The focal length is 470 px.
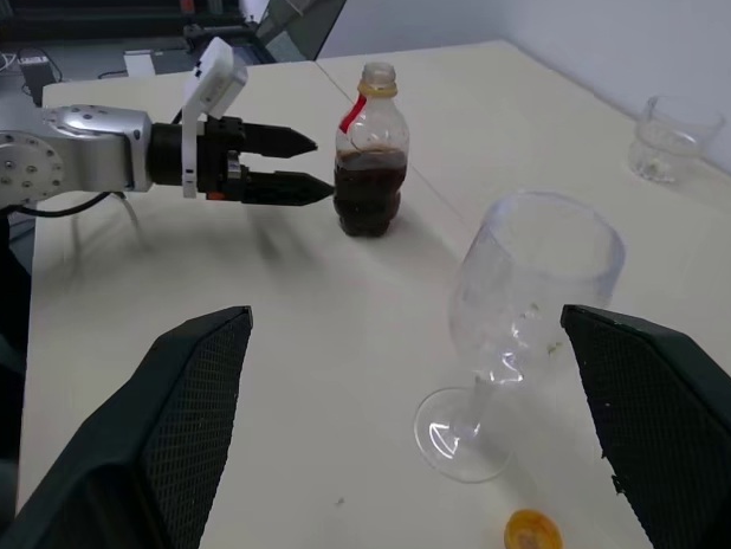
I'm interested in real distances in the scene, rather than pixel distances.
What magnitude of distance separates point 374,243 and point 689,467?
1.269 feet

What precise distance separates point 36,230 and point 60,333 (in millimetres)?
133

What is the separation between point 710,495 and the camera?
0.204ft

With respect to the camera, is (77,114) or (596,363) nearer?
(596,363)

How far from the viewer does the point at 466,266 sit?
0.21 meters

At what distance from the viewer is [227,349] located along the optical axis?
0.09 meters

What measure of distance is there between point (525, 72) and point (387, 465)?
0.72m

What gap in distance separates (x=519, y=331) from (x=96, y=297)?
0.34 meters

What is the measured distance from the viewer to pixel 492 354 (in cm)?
21.2

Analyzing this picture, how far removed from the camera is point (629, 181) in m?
0.57

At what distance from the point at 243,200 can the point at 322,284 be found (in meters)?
0.10

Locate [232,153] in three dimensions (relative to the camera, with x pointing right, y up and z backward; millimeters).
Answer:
(-104, 95, -362)

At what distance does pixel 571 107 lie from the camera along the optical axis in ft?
2.31

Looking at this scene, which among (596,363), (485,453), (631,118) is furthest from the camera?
(631,118)

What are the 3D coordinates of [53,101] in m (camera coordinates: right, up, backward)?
(-0.400, 0.222, -0.587)

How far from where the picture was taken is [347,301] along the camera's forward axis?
39.2 cm

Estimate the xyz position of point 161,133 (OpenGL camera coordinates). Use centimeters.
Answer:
(-15.5, 10.7, -35.0)

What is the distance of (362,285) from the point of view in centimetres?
40.6

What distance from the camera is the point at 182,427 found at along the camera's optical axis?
2.64 inches

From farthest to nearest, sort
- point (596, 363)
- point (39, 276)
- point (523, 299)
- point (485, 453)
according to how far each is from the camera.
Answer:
point (39, 276) > point (485, 453) > point (523, 299) > point (596, 363)

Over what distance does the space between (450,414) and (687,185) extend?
0.47 metres

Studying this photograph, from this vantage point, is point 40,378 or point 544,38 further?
point 544,38

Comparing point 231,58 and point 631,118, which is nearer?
point 231,58
